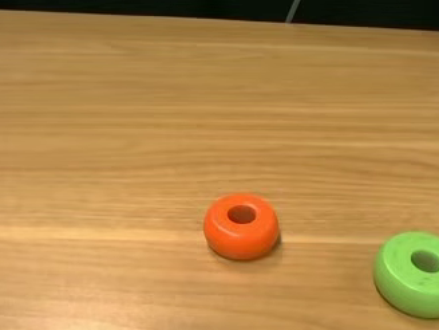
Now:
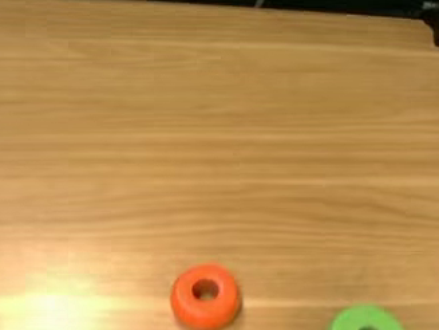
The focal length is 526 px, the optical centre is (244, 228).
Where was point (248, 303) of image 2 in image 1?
[287, 239]
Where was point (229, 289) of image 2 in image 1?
[267, 216]
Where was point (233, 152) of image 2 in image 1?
[268, 121]
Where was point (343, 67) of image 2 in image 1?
[374, 62]
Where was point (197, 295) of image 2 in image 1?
[233, 219]
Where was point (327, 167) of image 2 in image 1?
[364, 133]
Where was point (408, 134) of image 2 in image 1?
out of view
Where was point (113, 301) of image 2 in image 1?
[142, 233]
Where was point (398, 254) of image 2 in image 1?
out of view
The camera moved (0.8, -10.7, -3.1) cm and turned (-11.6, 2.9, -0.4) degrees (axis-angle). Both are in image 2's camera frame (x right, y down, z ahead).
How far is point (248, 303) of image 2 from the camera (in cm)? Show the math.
Match in image 1: (287, 239)
Lens distortion: small
Without the rotation = (287, 239) rotated by (11.6, -2.9, 0.4) degrees = (261, 132)
Parallax in y = 132 - 303 = -171 px
Pixels from centre = 132 - 228 = -96 px
Depth = (focal length * move down - pixels from centre * move ahead) / parallax = (526 * (-10.7) - (-96) * (-3.1)) / (-171) = (-5628.2 - 297.6) / (-171) = -5925.8 / (-171) = 34.7 cm
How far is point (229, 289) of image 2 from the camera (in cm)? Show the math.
Match in image 1: (267, 216)
Lens distortion: small
Without the rotation = (267, 216) rotated by (11.6, -2.9, 0.4) degrees = (241, 108)
Parallax in y = 108 - 289 = -181 px
Pixels from centre = 108 - 228 = -120 px
Depth = (focal length * move down - pixels from centre * move ahead) / parallax = (526 * (-10.7) - (-120) * (-3.1)) / (-181) = (-5628.2 - 372) / (-181) = -6000.2 / (-181) = 33.2 cm
